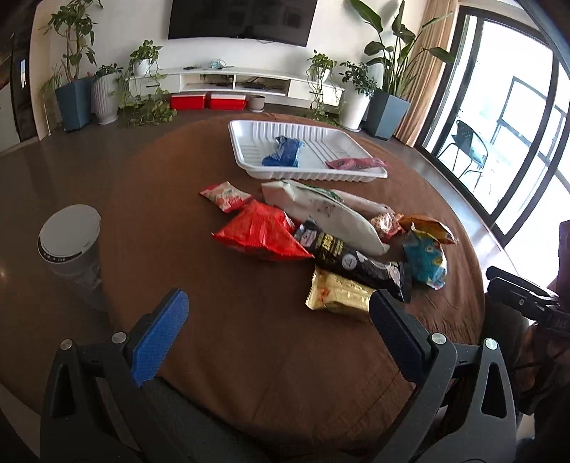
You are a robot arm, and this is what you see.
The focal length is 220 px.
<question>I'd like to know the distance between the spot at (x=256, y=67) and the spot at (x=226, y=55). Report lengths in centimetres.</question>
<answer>approximately 36 centimetres</answer>
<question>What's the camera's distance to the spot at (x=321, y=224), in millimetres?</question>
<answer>approximately 287 millimetres</answer>
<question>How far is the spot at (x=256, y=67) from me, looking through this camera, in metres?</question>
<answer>approximately 1.88 metres</answer>
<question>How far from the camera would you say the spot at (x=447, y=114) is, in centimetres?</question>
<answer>approximately 193 centimetres</answer>
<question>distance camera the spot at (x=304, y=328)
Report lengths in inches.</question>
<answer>approximately 8 inches</answer>
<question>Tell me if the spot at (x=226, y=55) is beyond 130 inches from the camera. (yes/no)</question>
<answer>no</answer>
